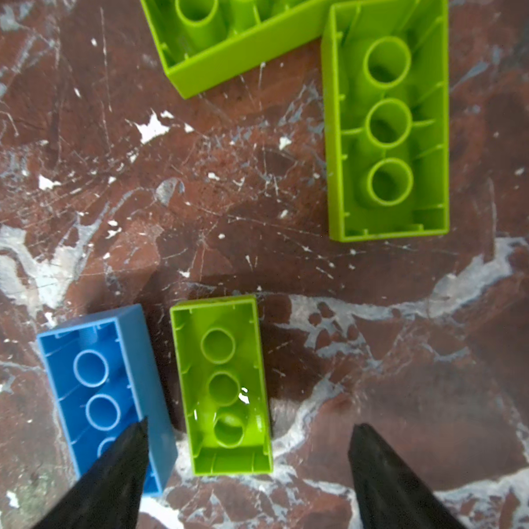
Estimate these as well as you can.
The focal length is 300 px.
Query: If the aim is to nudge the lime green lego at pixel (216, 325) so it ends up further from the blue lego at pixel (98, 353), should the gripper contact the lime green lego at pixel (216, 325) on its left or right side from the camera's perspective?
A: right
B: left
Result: B
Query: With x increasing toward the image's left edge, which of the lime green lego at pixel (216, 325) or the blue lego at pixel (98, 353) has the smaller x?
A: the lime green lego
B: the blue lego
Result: A
